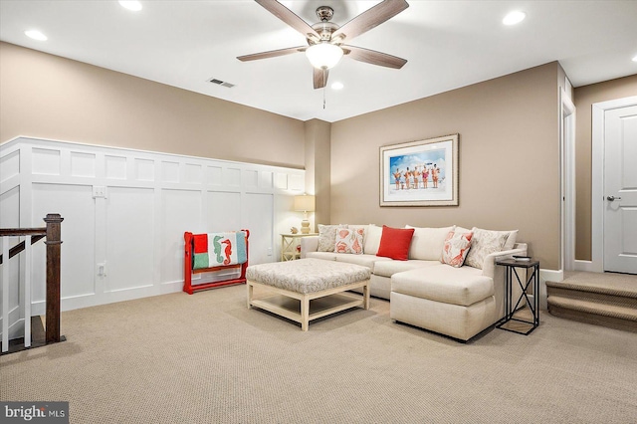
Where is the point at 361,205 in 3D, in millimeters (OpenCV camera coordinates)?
(759, -113, 5730)

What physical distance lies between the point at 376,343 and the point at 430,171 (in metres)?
2.89

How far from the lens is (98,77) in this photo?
12.8 ft

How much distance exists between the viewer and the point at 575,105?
4.38 metres

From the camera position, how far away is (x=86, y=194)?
3.77 m

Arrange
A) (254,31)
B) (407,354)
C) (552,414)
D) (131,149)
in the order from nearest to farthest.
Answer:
(552,414), (407,354), (254,31), (131,149)

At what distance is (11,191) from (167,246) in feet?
5.50

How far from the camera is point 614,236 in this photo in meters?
4.07

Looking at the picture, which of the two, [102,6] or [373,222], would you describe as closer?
[102,6]

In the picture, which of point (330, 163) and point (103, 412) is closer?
point (103, 412)

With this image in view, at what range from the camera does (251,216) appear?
534 centimetres

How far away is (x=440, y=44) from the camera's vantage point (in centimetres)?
329

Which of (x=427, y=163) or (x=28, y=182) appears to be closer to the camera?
(x=28, y=182)

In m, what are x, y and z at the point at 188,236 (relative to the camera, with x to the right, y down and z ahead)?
(-1.75, 0.33, 4.39)

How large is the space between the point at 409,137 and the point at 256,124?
8.20 feet

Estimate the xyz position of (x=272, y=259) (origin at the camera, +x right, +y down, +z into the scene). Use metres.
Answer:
(-0.80, 0.81, 5.62)

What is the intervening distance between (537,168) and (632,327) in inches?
70.0

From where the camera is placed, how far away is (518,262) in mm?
3072

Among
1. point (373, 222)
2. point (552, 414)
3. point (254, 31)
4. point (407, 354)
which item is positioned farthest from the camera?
point (373, 222)

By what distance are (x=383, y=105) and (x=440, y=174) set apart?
148cm

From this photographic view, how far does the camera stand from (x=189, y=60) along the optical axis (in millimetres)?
3705

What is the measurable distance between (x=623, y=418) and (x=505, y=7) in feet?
9.64

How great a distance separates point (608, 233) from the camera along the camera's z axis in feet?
13.5
